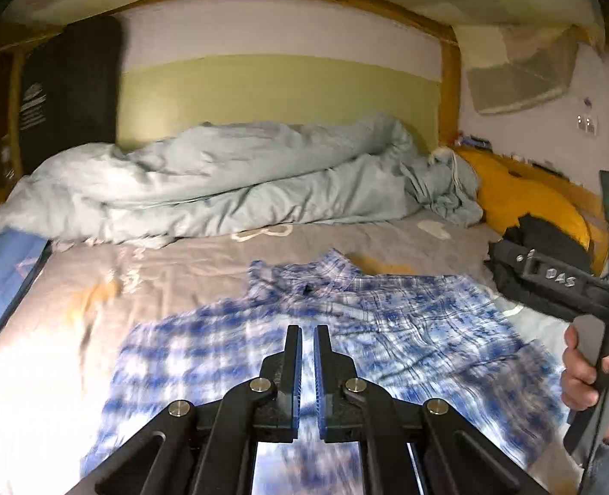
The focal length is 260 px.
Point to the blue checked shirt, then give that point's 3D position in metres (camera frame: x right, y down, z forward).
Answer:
(394, 331), at (0.124, 0.115, 0.338)

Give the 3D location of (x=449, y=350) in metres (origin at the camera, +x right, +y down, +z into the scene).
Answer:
(0.197, 0.137, 0.301)

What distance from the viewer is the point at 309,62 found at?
0.863 metres

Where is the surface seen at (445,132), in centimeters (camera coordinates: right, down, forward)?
(71.3, -60.2, 112.6)

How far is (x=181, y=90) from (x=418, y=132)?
106.0 centimetres

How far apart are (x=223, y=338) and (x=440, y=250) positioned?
0.531 meters

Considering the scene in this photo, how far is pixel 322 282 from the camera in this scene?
45.1cm

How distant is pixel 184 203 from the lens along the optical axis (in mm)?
602

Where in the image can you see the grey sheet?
(179, 271)

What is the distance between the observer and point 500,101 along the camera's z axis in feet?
2.463

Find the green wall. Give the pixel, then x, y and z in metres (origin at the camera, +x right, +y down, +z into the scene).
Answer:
(273,91), at (-0.117, -0.598, 0.882)

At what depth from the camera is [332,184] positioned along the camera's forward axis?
0.706 meters

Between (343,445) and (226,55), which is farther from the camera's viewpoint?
(226,55)

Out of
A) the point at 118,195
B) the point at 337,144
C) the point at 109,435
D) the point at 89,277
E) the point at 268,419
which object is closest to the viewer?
the point at 268,419

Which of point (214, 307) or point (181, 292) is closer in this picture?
point (214, 307)

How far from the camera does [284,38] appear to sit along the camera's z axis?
2.596 feet

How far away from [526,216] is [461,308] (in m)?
0.272

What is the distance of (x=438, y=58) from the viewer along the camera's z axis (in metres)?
0.962

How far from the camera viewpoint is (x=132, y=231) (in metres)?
0.565

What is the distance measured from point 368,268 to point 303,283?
151 millimetres

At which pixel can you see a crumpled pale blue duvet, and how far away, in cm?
(222,185), 61.4 cm
